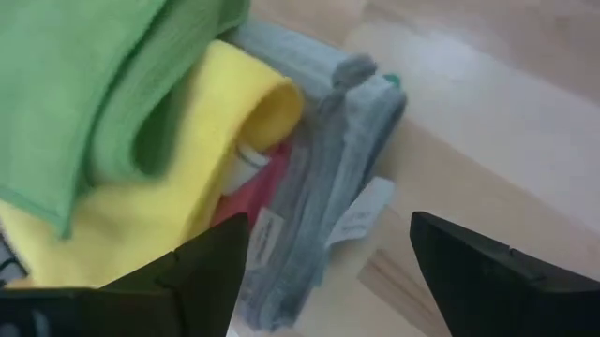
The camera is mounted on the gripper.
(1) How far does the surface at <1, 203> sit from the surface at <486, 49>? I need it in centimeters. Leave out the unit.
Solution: 23.2
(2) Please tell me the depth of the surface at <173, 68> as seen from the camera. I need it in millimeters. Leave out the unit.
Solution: 103
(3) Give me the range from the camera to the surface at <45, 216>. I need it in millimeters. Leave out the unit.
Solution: 104
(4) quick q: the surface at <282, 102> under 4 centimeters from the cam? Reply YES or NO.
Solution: NO
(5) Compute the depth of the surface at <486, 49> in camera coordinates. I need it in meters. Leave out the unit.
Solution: 0.150
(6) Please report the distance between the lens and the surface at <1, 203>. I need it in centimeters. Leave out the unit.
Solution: 12.8
